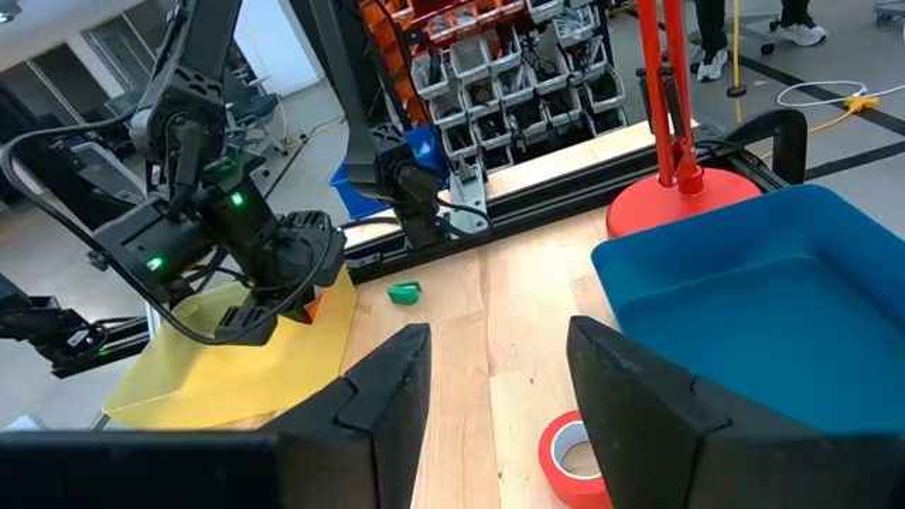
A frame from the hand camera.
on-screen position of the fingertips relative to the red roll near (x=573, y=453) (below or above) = above
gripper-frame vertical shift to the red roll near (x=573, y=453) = down: 195 millimetres
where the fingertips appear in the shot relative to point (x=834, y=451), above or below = above
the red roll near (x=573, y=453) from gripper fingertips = 266 millimetres
